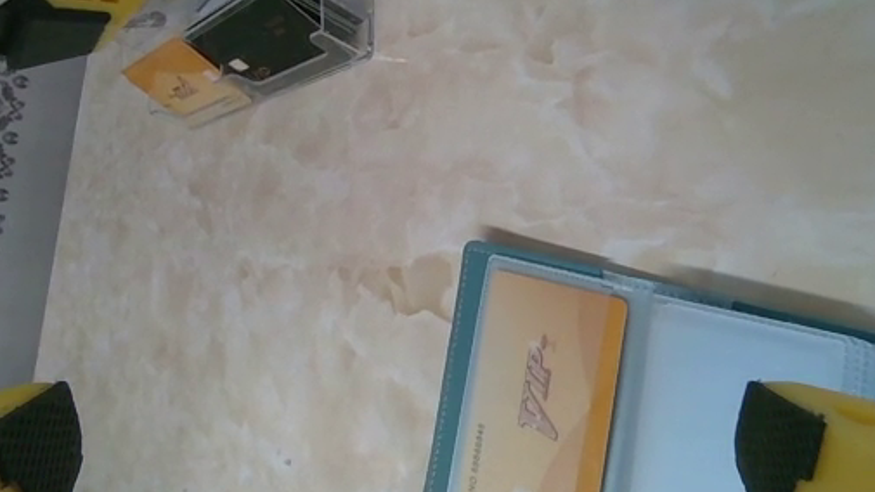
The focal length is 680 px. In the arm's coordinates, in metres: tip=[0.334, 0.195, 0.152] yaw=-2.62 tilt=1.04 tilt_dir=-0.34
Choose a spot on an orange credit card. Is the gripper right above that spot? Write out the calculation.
Orange credit card: at (536, 404)
Spot straight below the gripper: (788, 378)
Error right in the picture ≈ -0.079 m
Error up in the picture ≈ -0.010 m
Picture right, in the arm's axes = (cos(yaw), sin(yaw)) = (cos(-2.62), sin(-2.62)) = (-0.867, -0.498)
Picture up, in the arm's axes = (-sin(yaw), cos(yaw)) = (0.498, -0.867)
Move = error right × picture right + error up × picture up = -0.079 × (-0.867, -0.498) + (-0.010) × (0.498, -0.867) = (0.064, 0.048) m
New position = tip + move = (0.334, 0.195) + (0.064, 0.048) = (0.398, 0.243) m
Length of the move = √(0.064² + 0.048²) = 0.080 m
Lined up (within 0.02 m)? 0.080 ≥ 0.02, so no
